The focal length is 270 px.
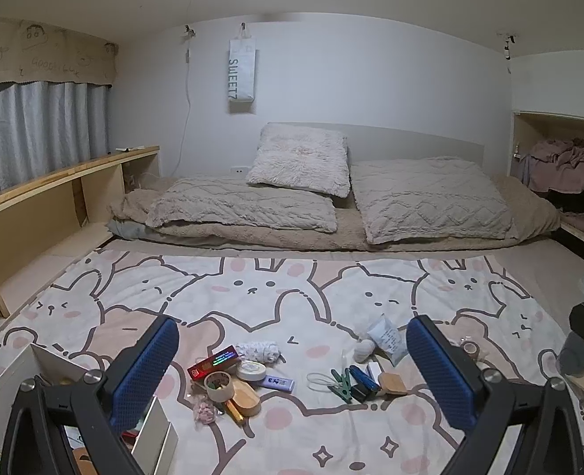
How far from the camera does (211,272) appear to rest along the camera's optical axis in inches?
29.53

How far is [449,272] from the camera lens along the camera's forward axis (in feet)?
2.39

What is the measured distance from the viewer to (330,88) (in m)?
1.11

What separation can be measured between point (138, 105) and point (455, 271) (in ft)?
5.16

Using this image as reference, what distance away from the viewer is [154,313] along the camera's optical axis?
1.872ft

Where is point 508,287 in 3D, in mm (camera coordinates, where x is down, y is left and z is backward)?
(147, -643, -613)

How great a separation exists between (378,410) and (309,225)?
640 mm

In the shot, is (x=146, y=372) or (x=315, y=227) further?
(x=315, y=227)

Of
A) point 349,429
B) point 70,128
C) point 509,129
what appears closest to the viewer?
point 349,429

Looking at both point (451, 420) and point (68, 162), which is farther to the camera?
point (68, 162)

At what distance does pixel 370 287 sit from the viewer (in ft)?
2.27

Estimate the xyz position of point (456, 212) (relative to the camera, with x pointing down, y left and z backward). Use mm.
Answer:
(-95, -619, -890)

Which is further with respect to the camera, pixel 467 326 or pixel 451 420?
pixel 467 326

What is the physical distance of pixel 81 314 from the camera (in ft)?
1.64

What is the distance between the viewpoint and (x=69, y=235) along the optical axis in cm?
86.2

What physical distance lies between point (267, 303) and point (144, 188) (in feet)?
2.71

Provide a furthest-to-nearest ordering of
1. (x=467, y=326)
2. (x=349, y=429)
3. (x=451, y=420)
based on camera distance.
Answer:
1. (x=467, y=326)
2. (x=349, y=429)
3. (x=451, y=420)

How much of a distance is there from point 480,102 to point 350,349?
144.9cm

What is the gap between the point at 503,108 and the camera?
108.1 cm

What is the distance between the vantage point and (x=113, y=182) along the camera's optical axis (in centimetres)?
93.0

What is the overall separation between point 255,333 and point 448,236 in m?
0.76

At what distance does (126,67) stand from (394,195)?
4.801 ft

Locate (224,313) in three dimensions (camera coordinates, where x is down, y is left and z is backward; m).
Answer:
(0.174, 0.154, -0.596)
